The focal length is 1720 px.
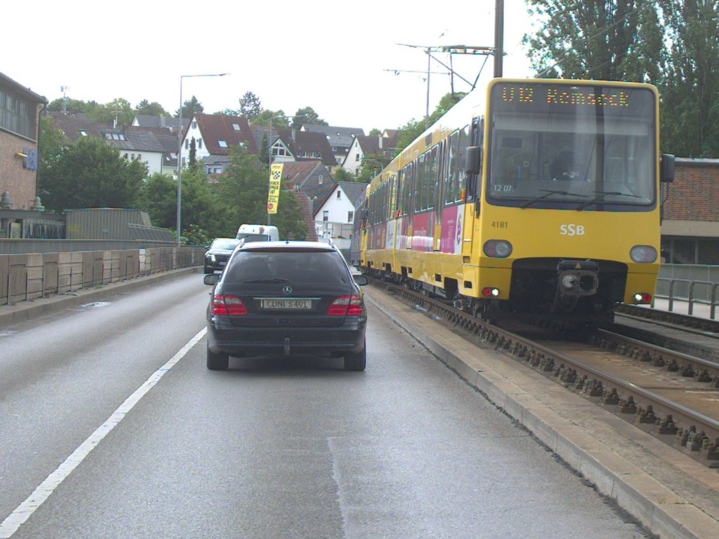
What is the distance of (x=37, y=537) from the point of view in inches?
348

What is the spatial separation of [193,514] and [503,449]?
138 inches

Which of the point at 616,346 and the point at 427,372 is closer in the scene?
the point at 427,372

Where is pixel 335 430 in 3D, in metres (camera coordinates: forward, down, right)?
(13.82, 1.29, -0.19)

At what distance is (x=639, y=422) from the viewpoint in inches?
555

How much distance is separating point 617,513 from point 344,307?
851cm

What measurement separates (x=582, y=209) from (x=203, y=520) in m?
14.8

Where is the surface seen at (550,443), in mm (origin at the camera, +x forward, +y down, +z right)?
(12910, 1292, 1431)

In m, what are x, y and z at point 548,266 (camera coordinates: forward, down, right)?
(23.60, -0.04, 2.59)

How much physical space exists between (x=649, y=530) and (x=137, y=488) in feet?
10.7

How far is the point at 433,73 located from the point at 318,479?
36165mm

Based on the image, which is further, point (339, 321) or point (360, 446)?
point (339, 321)

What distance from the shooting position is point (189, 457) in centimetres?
1223

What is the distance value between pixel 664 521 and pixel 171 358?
1340 cm

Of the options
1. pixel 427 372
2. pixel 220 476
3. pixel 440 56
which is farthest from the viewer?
pixel 440 56

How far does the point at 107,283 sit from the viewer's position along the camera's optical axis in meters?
42.9

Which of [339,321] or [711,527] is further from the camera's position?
[339,321]

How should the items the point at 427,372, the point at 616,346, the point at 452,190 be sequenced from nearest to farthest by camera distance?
the point at 427,372 → the point at 616,346 → the point at 452,190

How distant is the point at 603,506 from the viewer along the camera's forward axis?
33.0 ft

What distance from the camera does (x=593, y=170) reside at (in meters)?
24.6

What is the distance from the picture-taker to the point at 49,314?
99.9 feet

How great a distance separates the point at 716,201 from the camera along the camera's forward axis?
72148mm

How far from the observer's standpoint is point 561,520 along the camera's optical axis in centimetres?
944
